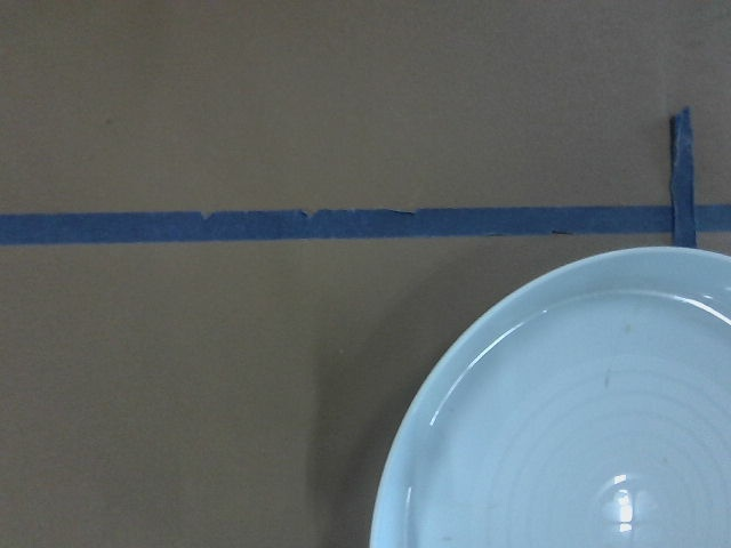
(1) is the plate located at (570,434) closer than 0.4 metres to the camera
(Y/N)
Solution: Y
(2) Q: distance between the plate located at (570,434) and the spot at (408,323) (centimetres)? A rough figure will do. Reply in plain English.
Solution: A string stretched from the plate located at (570,434) to the spot at (408,323) would measure 6 centimetres.
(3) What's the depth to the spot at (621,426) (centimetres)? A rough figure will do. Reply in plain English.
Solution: Along the camera's viewing axis, the spot at (621,426) is 18 centimetres out.
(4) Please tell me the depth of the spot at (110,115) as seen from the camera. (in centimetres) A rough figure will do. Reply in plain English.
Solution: Relative to the camera, the spot at (110,115) sits at a depth of 17 centimetres.
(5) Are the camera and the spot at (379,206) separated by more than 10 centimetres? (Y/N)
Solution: Y
